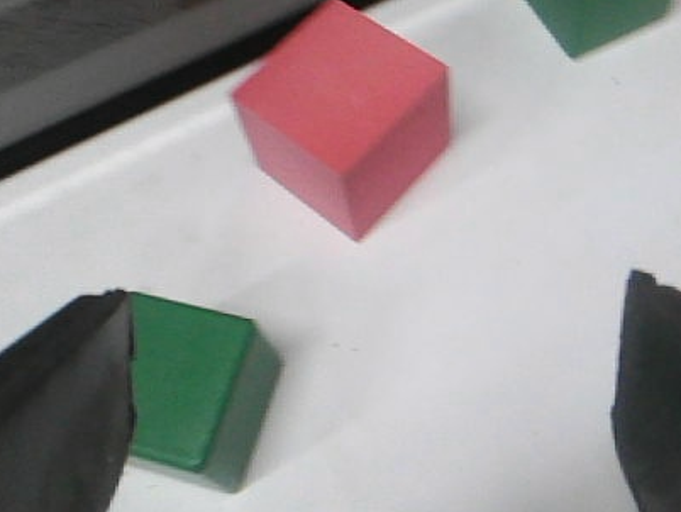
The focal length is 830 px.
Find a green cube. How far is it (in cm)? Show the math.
Location: (199, 387)
Opposite edges: (173, 471), (211, 311)
Size in pixels = sqrt((211 - 173)^2 + (471 - 311)^2) = 164 px
Actual size: about 5.0 cm
Distance from the camera = focal length * actual size / size in pixels = 830 * 5.0 / 164 = 25.3 cm
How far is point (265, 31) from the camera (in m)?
0.377
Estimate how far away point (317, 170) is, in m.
0.303
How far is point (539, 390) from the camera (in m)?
0.303
